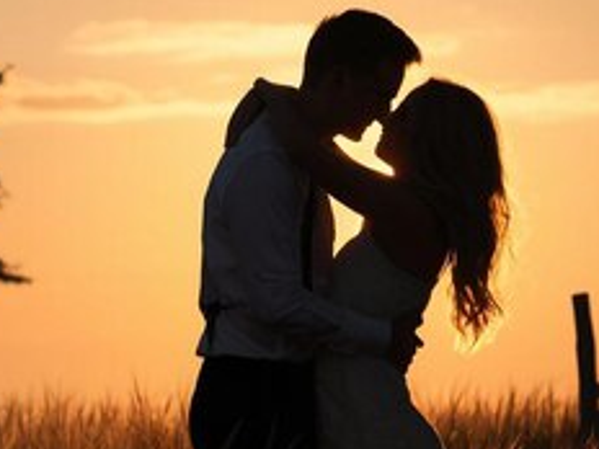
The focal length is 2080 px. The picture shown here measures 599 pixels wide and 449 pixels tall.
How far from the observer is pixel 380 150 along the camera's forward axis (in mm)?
6518

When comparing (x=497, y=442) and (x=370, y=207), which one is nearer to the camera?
(x=370, y=207)

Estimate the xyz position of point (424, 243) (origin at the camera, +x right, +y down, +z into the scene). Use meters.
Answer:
(0.38, 0.06, 6.37)

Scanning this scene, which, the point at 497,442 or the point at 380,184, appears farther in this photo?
the point at 497,442

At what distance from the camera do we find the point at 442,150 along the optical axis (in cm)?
634

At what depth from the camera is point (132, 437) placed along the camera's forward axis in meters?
13.7

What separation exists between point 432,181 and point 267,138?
526 millimetres

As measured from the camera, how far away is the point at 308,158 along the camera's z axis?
247 inches

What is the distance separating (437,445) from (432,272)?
0.56 meters

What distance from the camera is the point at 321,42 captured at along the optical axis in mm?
6330

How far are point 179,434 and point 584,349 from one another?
11.1m

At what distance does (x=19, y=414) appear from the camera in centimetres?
1474

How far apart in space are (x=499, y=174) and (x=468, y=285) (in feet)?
1.17

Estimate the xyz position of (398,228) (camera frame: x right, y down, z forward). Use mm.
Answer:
(299, 12, 6340)

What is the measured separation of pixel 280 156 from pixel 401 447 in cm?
98

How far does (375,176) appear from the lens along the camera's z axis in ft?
20.7

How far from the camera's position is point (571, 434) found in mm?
21065

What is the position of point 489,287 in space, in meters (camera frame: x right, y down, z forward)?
(0.59, 0.20, 6.52)

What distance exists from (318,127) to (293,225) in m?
0.31

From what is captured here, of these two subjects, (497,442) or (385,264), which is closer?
(385,264)

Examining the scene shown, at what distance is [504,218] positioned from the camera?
21.2 ft
